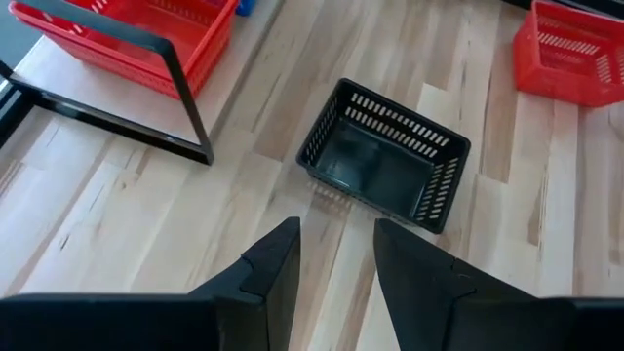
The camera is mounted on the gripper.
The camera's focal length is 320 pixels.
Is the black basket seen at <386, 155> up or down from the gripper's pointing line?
down

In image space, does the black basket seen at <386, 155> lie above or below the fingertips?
above

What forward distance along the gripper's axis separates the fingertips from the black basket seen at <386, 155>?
27.2 cm

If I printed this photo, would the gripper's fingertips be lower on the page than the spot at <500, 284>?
no

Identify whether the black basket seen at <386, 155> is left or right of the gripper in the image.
right

